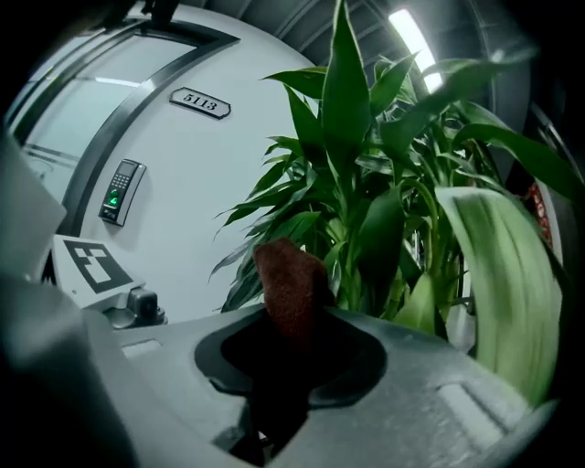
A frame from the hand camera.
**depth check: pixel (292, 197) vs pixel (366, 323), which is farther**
Farther: pixel (292, 197)

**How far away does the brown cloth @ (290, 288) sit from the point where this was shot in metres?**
The camera is 0.087m from the brown cloth @ (290, 288).

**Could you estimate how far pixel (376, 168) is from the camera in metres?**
Depth: 0.203m.

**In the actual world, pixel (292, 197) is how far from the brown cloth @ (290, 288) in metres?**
About 0.150m.

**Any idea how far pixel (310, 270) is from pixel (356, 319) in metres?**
Roughly 0.042m.

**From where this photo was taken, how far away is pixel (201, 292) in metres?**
0.345m.

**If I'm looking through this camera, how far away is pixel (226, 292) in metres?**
It's 0.385m away.

